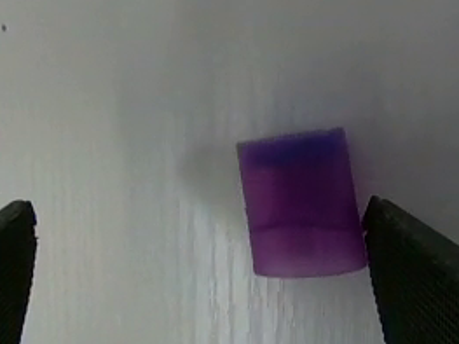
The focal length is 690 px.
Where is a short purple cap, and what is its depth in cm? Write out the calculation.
Pixel: (299, 185)
Edges: (292, 134), (311, 274)
Size in the image = √((311 - 292)² + (274 - 134)²) = 141 px
Real size ≈ 3.1 cm
Distance = focal length × real size / size in the image = 690 × 3.1 / 141 = 15.2 cm
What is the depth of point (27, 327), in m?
0.208
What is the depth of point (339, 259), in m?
0.145
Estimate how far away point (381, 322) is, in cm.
14.1
